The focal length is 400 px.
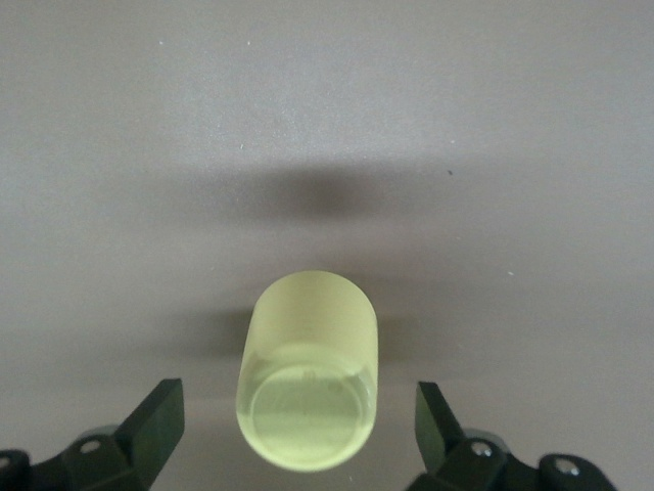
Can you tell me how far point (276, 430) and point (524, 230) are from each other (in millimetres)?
168

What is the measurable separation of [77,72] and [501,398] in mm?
304

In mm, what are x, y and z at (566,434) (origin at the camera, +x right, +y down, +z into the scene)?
(150, 118, 247)

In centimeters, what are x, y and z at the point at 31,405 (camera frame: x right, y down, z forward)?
(-18.4, 9.8, 24.2)

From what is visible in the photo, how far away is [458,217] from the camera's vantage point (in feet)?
0.722

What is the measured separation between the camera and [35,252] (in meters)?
0.223

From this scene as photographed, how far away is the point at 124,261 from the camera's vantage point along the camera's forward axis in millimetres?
225

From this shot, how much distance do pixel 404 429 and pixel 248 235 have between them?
153 mm

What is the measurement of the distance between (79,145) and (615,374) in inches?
13.33

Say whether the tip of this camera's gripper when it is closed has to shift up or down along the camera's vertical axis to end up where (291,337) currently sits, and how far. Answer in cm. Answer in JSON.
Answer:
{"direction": "up", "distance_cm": 2.4}

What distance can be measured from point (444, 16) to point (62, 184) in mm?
222

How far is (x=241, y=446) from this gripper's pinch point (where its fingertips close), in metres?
0.116

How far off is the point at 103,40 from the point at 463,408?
29.0 cm

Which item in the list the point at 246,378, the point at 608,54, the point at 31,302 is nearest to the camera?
the point at 246,378

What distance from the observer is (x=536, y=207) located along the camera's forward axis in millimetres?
219

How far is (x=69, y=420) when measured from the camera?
244 millimetres

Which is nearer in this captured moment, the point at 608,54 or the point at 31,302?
the point at 608,54

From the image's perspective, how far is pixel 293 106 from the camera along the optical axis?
20.8 centimetres

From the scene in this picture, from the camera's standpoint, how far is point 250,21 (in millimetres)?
200

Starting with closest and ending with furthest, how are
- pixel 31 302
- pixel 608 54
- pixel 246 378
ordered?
1. pixel 246 378
2. pixel 608 54
3. pixel 31 302

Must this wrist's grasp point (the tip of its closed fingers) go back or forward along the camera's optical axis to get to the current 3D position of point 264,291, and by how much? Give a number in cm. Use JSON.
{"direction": "forward", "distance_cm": 6.5}

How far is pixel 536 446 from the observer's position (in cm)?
24.9

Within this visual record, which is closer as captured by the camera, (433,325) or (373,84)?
(373,84)

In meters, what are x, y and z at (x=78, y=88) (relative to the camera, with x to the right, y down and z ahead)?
(-0.132, -0.084, 0.206)

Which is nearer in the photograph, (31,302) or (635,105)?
(635,105)

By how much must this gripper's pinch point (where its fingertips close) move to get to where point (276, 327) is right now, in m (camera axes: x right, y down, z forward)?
(-0.012, -0.025, 0.005)

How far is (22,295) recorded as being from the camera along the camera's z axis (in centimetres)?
22.8
